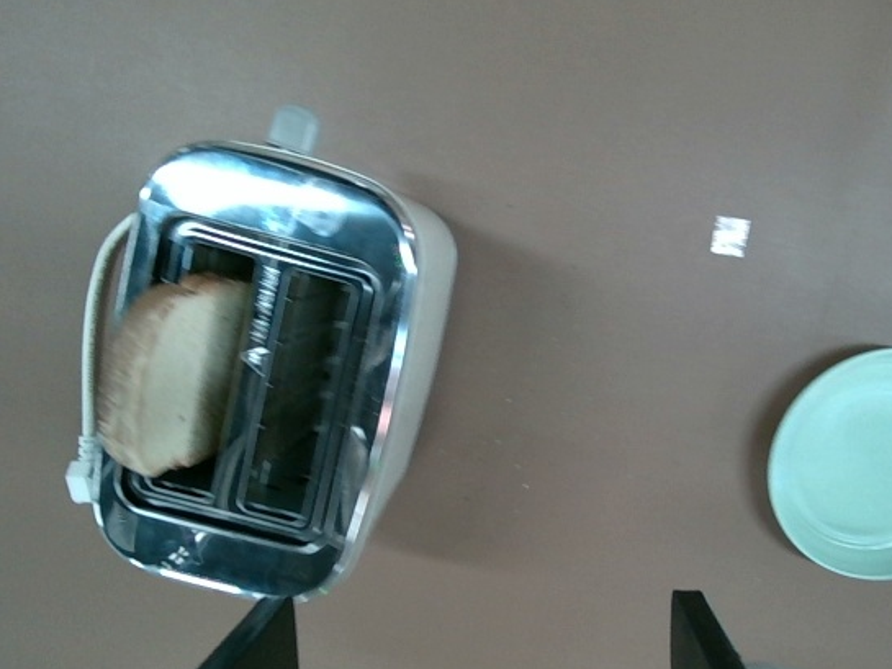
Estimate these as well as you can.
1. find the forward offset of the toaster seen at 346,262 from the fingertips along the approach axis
Estimated 0.170 m.
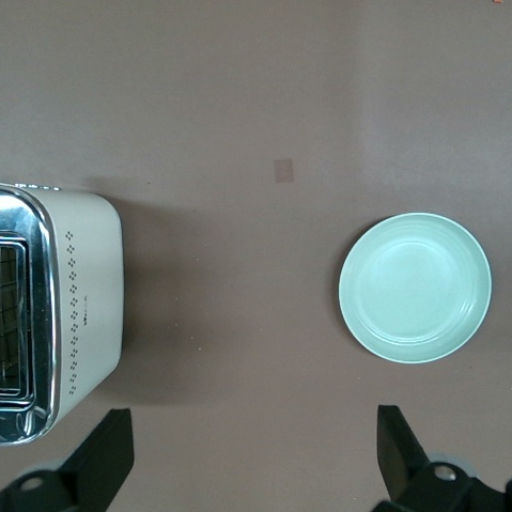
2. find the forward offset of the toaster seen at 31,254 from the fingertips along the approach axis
Estimated 0.207 m.
